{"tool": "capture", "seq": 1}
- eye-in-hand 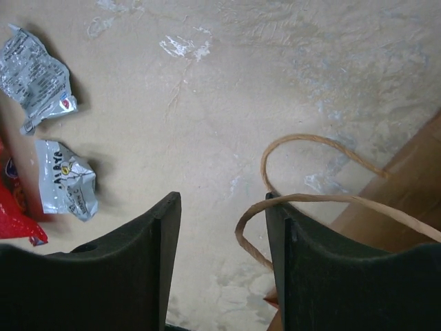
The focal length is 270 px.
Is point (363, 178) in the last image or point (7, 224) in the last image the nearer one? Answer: point (363, 178) in the last image
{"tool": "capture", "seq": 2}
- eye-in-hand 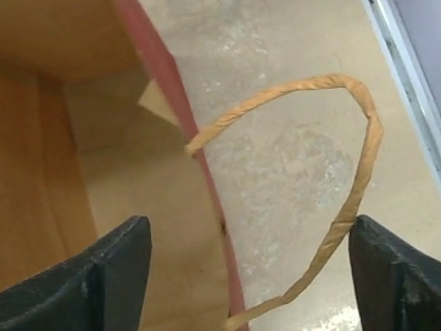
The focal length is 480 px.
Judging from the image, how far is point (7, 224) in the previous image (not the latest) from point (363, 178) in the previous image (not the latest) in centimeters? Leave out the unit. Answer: 38.7
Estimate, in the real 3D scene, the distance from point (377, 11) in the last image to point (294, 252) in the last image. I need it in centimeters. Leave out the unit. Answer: 25.2
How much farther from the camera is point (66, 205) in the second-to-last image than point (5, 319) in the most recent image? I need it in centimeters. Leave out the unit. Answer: 23.6
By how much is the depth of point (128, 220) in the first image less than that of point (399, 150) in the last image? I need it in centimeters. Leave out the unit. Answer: 13.6
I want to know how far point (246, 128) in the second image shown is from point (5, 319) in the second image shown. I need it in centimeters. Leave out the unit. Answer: 39.7
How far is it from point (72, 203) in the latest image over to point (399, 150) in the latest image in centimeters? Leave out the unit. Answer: 31.1
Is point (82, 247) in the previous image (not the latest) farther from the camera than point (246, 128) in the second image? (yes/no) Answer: no
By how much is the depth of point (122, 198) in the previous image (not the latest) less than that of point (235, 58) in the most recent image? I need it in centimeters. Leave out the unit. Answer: 15.4
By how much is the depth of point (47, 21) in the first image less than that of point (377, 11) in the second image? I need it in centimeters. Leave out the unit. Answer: 21.5
